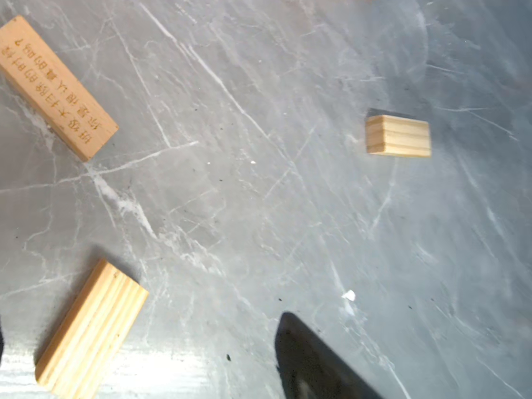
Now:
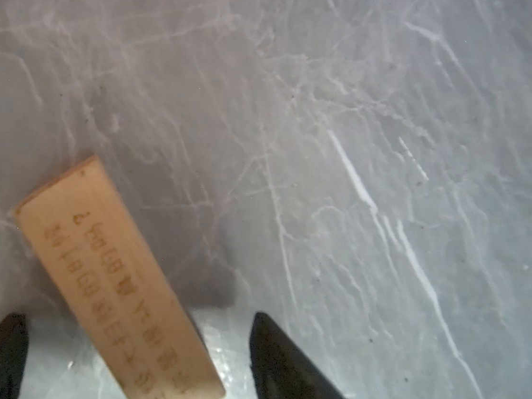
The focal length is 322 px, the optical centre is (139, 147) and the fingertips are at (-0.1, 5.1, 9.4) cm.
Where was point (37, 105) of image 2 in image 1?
out of view
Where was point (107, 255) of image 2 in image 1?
[37, 60]
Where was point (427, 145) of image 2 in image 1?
[190, 5]
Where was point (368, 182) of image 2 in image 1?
[167, 27]
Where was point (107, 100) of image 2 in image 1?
out of view
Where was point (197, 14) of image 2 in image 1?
out of view
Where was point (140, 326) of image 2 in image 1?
[63, 95]
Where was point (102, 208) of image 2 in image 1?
[29, 36]
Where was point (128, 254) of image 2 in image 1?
[48, 58]
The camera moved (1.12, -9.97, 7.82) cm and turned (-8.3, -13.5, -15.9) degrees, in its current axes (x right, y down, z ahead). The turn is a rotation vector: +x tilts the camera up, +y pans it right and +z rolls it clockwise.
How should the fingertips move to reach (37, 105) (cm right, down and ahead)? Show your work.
In image 1: out of view, so can't triangulate
Depth by eye ≈ 9.2 cm
Right of the camera = (x − centre x) × depth ÷ focal length = (37 − 139) × 9.2 ÷ 322 = -2.9 cm
Down from the camera = (y − centre y) × depth ÷ focal length = (105 − 147) × 9.2 ÷ 322 = -1.2 cm
From the fingertips = (right, down, depth) − fingertips = (-2.9, -1.2, 9.2) − (-0.1, 5.1, 9.4) = (-2.8, -6.3, -0.2) cm
Is that point where the fingertips would close? no
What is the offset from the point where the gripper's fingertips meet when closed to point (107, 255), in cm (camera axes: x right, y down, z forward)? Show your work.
In image 1: (37, 60)
Lens distortion: small
Corrected for the turn = (37, 60) rotated by (8.3, 13.5, 15.9) degrees = (146, -3)
Disparity in y = -3 − 255 = -258 px
Pixels from centre = -3 − 147 = -150 px
Depth = (focal length × move down − pixels from centre × move ahead) ÷ disparity = (322 × (-9.97) − (-150) × 7.82) ÷ (-258) = (-3210.34 − (-1173)) ÷ (-258) = -2037.34 ÷ (-258) = 7.9 cm
Right of the camera ≈ -0.8 cm
Down from the camera ≈ 2.5 cm
From the fingertips = (right, down, depth) − fingertips = (-0.8, 2.5, 7.9) − (-0.1, 5.1, 9.4) = (-0.7, -2.6, -1.5) cm
Is that point where the fingertips would close? no
